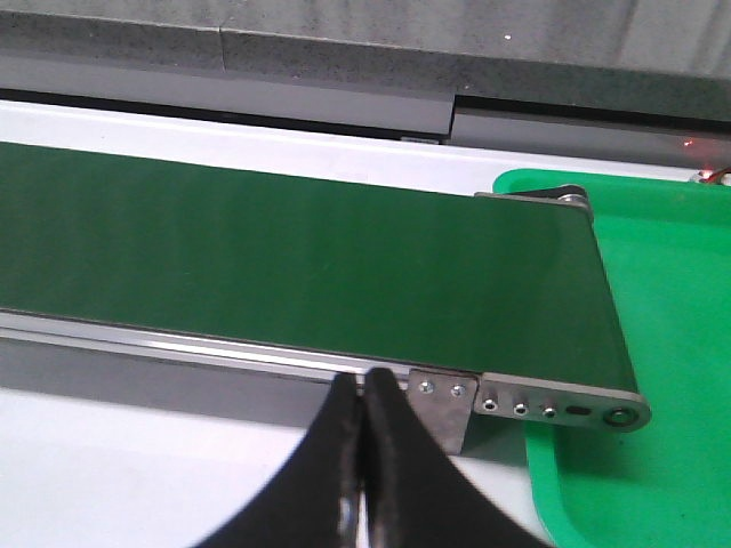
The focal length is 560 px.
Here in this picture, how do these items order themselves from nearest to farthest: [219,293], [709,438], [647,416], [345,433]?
[345,433]
[647,416]
[219,293]
[709,438]

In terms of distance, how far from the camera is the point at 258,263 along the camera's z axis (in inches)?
12.71

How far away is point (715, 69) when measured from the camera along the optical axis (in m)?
0.494

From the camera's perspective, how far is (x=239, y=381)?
31.1 cm

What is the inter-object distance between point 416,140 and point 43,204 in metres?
0.343

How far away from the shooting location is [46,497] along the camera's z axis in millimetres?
286

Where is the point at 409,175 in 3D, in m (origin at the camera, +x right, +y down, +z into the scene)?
(0.044, -0.079, 0.519)

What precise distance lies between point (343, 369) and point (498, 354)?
7.7cm

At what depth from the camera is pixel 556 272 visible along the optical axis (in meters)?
0.328

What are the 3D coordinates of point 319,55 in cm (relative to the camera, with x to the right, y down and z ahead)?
(-3.9, -18.6, 51.2)

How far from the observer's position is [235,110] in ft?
1.869

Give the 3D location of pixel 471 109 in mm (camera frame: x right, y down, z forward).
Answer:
(105, -146, 542)

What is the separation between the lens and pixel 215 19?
1.744ft

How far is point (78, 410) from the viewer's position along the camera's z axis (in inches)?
12.73

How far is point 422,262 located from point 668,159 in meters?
0.353

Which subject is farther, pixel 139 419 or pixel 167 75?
pixel 167 75

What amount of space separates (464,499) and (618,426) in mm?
235

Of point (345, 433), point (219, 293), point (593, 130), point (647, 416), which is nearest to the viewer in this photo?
point (345, 433)

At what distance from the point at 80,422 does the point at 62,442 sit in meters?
0.013

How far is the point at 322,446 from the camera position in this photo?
8.3 cm

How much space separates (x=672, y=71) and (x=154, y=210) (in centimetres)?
43.7

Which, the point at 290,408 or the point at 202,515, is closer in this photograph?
the point at 202,515

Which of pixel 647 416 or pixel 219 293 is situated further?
pixel 219 293
